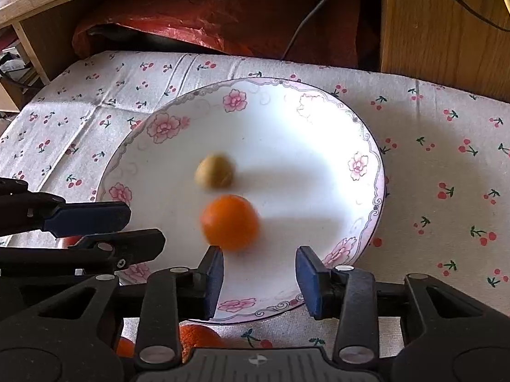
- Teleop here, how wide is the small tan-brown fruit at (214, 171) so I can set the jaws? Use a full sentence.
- The real-world width of the small tan-brown fruit at (214, 171) is close to 2.7 centimeters.
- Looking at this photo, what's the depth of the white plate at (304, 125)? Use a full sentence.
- The photo places the white plate at (304, 125) at a depth of 24.4 centimeters.
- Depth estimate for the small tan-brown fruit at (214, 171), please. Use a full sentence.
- From where the picture was taken, the small tan-brown fruit at (214, 171) is about 22.7 centimeters away.
